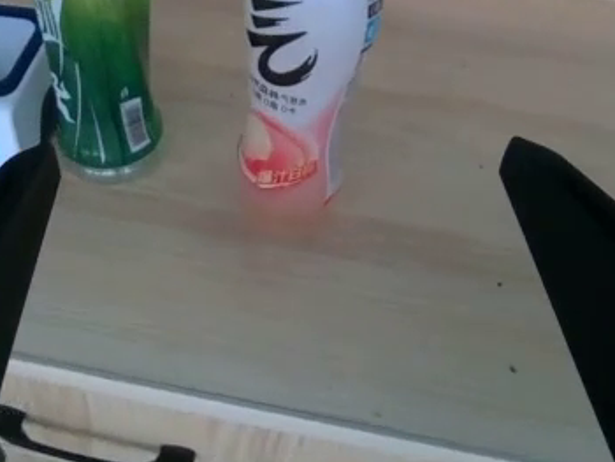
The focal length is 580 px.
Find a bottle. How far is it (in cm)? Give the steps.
Position in the image: (311, 0)
Opposite edges: (246, 36), (373, 42)
Span in the image = sqrt((373 - 246)^2 + (42 - 36)^2) = 127 px
Physical span: about 6.1 cm
Depth = focal length * physical span / span in the image = 580 * 6.1 / 127 = 27.9 cm
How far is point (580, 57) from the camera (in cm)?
53.8
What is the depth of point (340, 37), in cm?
26.4
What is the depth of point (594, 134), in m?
0.464
